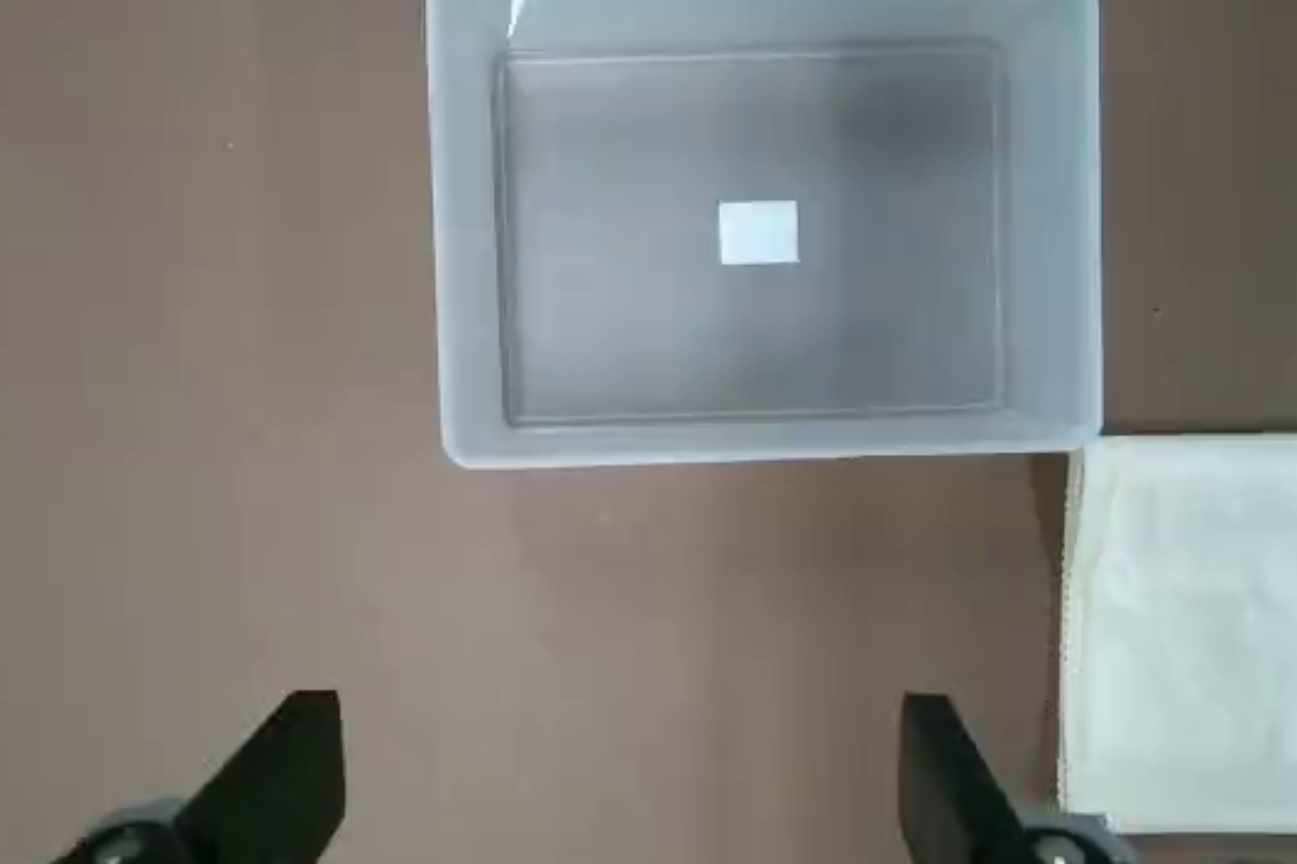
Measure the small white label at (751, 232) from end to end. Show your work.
True size ~ 4.5 cm
Endpoints: (720, 232), (796, 232)
Size in pixels = 796 - 720 = 76 px
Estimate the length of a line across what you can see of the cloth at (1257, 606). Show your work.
True size ~ 23.8 cm
Endpoints: (1257, 436), (1257, 830)
Size in pixels = 830 - 436 = 394 px
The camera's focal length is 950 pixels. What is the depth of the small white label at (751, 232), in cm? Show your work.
Depth = focal length * true size / size in pixels = 950 * 4.5 / 76 = 56.2 cm
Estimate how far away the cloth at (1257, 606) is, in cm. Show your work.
Depth = focal length * true size / size in pixels = 950 * 23.8 / 394 = 57.4 cm
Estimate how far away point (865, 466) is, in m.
0.56
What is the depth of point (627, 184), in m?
0.56
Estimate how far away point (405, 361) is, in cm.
56.2
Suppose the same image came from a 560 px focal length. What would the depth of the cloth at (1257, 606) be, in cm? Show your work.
Depth = focal length * true size / size in pixels = 560 * 23.8 / 394 = 33.8 cm
